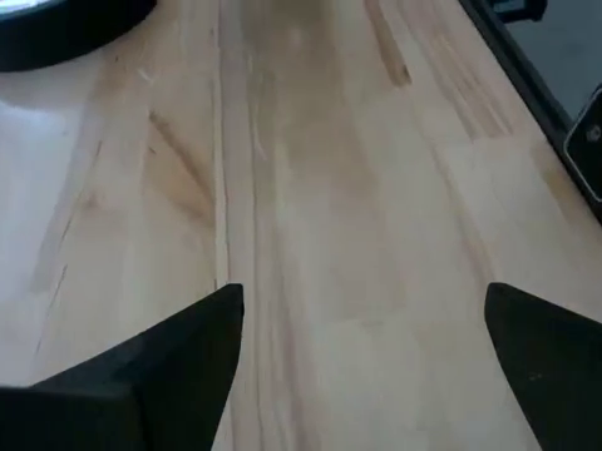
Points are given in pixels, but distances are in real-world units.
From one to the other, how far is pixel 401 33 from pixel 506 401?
26.1 cm

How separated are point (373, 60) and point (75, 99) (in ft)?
0.733

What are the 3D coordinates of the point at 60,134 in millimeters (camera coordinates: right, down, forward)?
(-168, -64, 296)

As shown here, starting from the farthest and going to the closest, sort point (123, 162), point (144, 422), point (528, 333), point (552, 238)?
point (123, 162), point (552, 238), point (528, 333), point (144, 422)

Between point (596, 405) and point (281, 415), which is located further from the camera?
point (281, 415)

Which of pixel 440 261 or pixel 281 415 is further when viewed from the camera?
pixel 440 261

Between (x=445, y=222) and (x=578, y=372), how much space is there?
139 millimetres

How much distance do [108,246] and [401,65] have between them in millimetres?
221

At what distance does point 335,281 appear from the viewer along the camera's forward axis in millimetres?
194

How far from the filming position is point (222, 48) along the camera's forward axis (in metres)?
0.325

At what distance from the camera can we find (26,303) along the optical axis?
0.715 ft

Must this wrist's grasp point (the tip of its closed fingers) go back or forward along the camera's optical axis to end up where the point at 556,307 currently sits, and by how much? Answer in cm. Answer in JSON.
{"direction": "back", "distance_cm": 2.5}

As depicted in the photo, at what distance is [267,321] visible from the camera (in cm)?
18.9

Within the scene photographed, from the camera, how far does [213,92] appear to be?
0.297 metres

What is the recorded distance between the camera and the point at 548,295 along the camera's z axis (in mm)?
171

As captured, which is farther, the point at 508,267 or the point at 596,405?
the point at 508,267

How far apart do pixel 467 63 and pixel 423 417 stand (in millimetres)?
229

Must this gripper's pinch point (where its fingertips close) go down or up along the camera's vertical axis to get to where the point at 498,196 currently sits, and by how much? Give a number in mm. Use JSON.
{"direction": "up", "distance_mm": 36}

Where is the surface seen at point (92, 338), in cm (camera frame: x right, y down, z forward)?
(-10.0, 5.4, 20.0)

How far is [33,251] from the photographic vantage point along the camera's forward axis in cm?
23.9

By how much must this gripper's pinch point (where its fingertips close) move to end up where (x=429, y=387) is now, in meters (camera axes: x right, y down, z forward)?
(0.034, 0.045, 0.051)

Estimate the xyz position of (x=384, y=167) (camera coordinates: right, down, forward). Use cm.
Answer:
(4.8, -3.3, 23.1)

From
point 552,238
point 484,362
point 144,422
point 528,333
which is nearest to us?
point 144,422

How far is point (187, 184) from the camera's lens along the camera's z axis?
25.0cm

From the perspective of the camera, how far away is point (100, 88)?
0.320 m

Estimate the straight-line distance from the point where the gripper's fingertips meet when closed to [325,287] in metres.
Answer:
0.086

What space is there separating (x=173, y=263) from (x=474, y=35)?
0.840 feet
